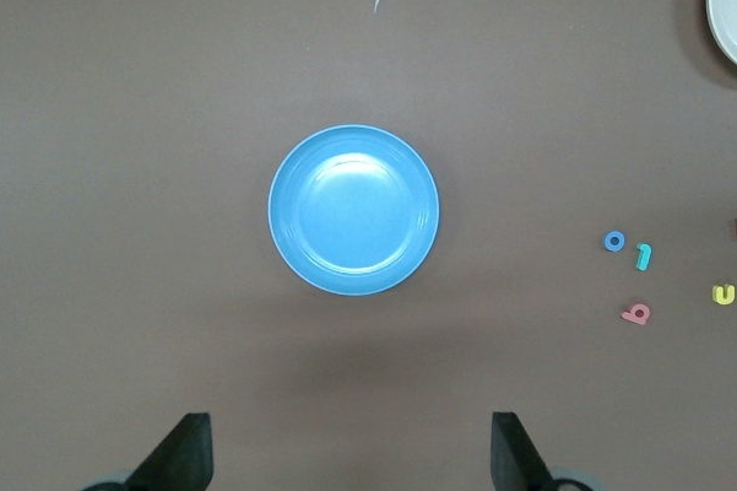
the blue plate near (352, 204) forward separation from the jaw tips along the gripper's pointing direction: 41.2 cm
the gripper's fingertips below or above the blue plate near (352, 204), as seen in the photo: below
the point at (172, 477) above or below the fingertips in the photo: below
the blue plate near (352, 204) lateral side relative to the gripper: left
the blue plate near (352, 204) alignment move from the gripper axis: 2.6 cm to the left, 7.3 cm up
